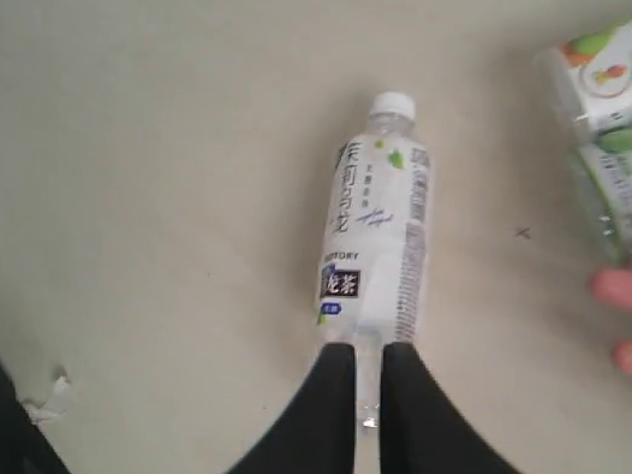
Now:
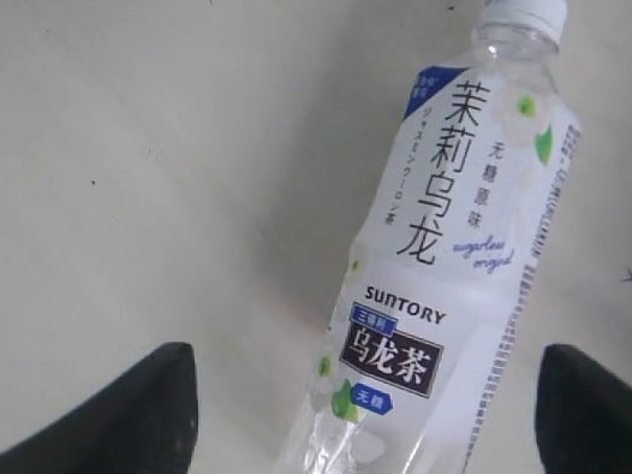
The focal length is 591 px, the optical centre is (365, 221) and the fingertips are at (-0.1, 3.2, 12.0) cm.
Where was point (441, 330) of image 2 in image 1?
[358, 261]
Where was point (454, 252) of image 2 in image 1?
[357, 221]
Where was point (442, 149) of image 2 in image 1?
[344, 178]
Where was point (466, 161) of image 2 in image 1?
[355, 178]
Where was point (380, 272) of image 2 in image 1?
[328, 246]
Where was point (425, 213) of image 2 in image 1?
[341, 209]
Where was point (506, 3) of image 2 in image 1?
[377, 106]
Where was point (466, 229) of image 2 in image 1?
[361, 209]
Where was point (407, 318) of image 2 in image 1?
[340, 261]
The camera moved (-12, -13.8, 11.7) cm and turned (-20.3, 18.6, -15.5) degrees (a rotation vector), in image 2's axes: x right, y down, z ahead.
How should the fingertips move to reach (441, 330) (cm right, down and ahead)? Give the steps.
In image 1: (358, 261)
Lens distortion: small
Corrected for the turn = (358, 261) rotated by (20.3, -18.6, 15.5) degrees = (173, 11)
Parallax in y = 11 − 330 = -319 px
Pixels from centre = 11 − 221 = -210 px
Depth = (focal length × move down − pixels from centre × move ahead) / parallax = (591 × (-13.8) − (-210) × 11.7) / (-319) = (-8155.8 − (-2457)) / (-319) = -5698.8 / (-319) = 17.9 cm
Right of the camera = (x − centre x) × depth / focal length = (441 − 365) × 17.9 / 591 = 2.3 cm
Down from the camera = (y − centre y) × depth / focal length = (330 − 221) × 17.9 / 591 = 3.3 cm
From the fingertips = (right, down, depth) − fingertips = (2.3, 3.3, 17.9) − (-0.1, 3.2, 12.0) = (2.4, 0.1, 5.9) cm
Between the fingers? no
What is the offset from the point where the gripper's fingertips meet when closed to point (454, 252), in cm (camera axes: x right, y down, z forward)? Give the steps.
In image 1: (357, 221)
Lens distortion: small
Corrected for the turn = (357, 221) rotated by (20.3, -18.6, 15.5) degrees = (181, -35)
Parallax in y = -35 − 252 = -287 px
Pixels from centre = -35 − 221 = -256 px
Depth = (focal length × move down − pixels from centre × move ahead) / parallax = (591 × (-13.8) − (-256) × 11.7) / (-287) = (-8155.8 − (-2995.2)) / (-287) = -5160.6 / (-287) = 18.0 cm
Right of the camera = (x − centre x) × depth / focal length = (454 − 365) × 18.0 / 591 = 2.7 cm
Down from the camera = (y − centre y) × depth / focal length = (252 − 221) × 18.0 / 591 = 0.9 cm
From the fingertips = (right, down, depth) − fingertips = (2.7, 0.9, 18.0) − (-0.1, 3.2, 12.0) = (2.8, -2.3, 6.0) cm
Between the fingers? no
